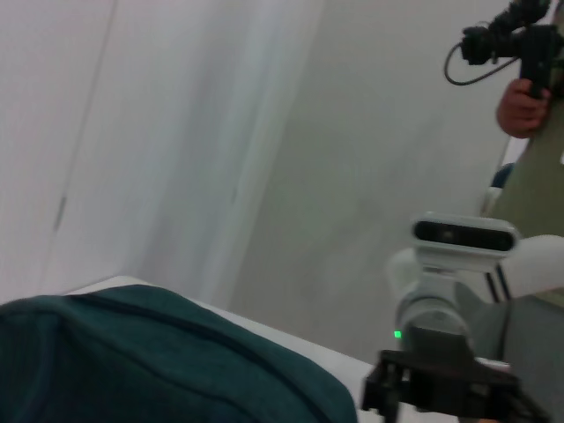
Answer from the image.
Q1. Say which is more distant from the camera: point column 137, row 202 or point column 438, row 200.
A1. point column 438, row 200

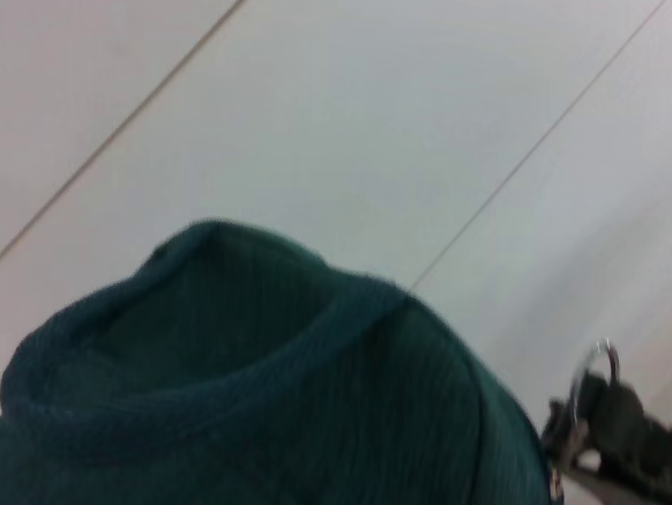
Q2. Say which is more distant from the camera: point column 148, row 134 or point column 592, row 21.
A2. point column 592, row 21

